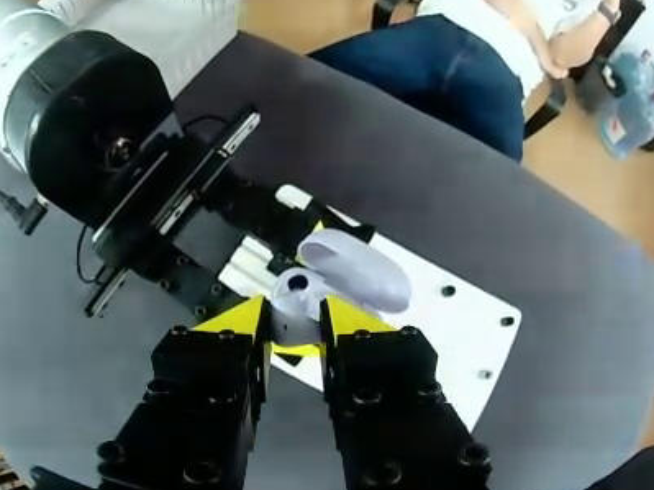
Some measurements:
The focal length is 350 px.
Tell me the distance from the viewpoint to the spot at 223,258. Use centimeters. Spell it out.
thirty-three centimetres
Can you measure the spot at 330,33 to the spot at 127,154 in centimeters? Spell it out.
one hundred sixty-five centimetres
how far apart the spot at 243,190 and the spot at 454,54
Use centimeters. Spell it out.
seventy-nine centimetres
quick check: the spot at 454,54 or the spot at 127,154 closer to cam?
the spot at 127,154
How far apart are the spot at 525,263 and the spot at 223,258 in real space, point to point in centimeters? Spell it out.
thirty-three centimetres
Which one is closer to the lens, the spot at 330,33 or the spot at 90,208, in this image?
the spot at 90,208
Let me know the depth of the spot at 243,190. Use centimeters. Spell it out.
sixteen centimetres
